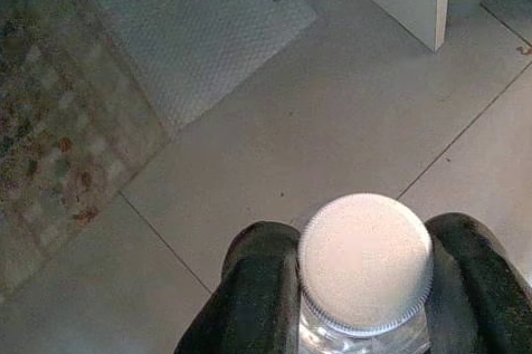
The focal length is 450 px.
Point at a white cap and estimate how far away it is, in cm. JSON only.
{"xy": [364, 246], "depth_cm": 8.8}
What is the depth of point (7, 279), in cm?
81.1
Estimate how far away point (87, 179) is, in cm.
76.5
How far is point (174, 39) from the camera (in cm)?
71.4
